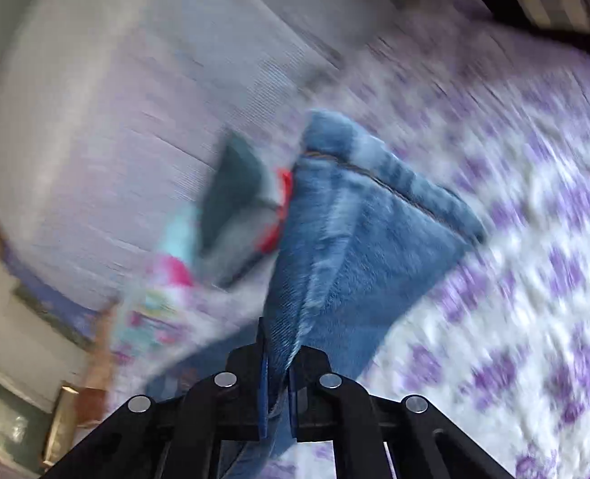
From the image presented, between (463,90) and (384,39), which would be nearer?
(463,90)

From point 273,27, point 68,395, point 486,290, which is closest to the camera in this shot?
point 486,290

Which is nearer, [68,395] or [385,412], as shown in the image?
[385,412]

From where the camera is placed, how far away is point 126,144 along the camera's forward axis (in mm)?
703

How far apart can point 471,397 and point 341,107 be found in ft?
1.902

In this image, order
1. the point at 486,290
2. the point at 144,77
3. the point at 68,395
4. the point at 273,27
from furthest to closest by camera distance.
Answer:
the point at 68,395
the point at 144,77
the point at 273,27
the point at 486,290

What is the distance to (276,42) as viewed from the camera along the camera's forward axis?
0.521m

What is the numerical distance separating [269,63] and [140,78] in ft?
1.197

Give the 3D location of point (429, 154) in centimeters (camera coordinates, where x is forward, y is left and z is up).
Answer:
(38.9, -21.3, 13.6)

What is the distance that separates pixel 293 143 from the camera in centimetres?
62.7

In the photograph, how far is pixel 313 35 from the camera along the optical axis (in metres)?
0.514

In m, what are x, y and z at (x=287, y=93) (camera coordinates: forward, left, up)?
(0.609, 0.013, 0.354)

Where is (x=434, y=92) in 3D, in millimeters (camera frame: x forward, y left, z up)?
(442, -277, 291)

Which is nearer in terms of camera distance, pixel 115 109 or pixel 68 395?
pixel 115 109

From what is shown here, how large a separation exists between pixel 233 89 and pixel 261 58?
10.9cm

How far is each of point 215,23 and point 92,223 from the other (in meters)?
0.809

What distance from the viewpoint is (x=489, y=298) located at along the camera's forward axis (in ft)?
0.680

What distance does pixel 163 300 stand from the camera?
0.593 m

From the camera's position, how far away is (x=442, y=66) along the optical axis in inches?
17.04

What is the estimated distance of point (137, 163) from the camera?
74.6 cm

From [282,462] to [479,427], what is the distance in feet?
0.674

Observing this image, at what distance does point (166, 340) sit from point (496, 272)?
26.57 inches

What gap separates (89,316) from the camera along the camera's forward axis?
124.6 centimetres
